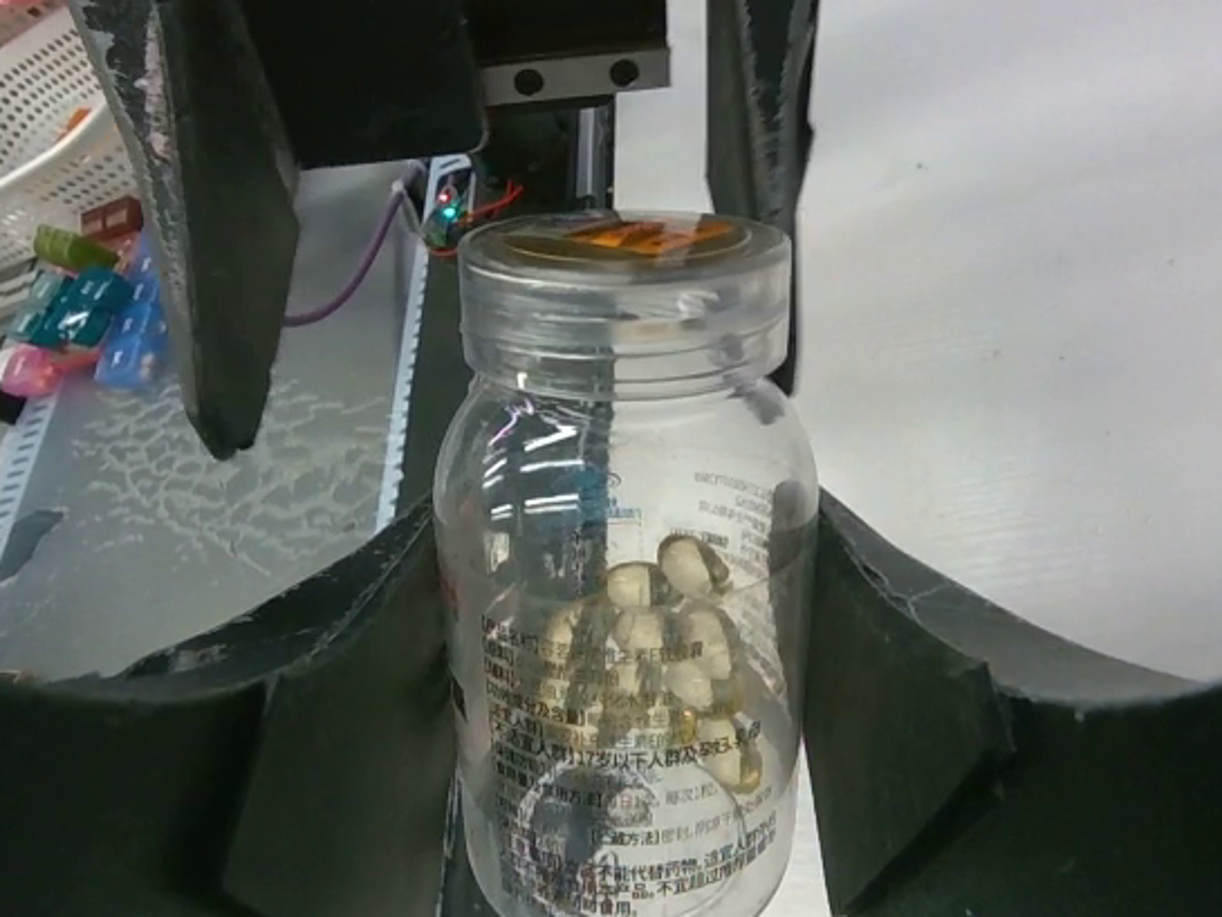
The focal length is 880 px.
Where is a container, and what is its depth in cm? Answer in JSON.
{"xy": [626, 483], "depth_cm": 9.3}
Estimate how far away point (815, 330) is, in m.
0.43
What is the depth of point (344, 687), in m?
0.08
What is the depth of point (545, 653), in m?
0.10
